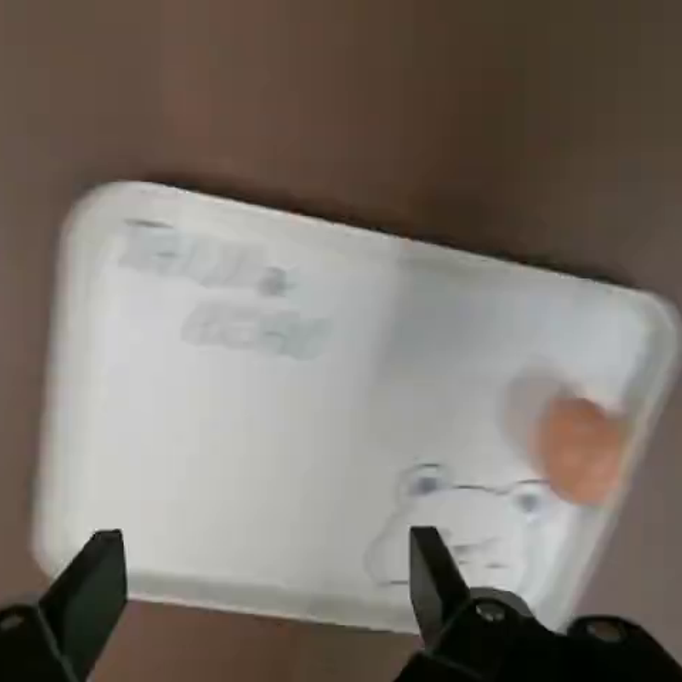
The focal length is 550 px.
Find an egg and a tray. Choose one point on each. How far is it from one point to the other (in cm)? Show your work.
Egg: pixel (577, 445), depth ≈ 27.7 cm
Tray: pixel (273, 412), depth ≈ 29.0 cm
Gap across the image ≈ 15.5 cm
Depth gap = 29.0 − 27.7 = 1.3 cm
Distance = √(gap across the image² + depth gap²) = √(15.5² + 1.3²) = 15.6 cm
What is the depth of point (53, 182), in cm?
25.5
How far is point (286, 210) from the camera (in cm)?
26.5
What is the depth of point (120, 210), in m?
0.255
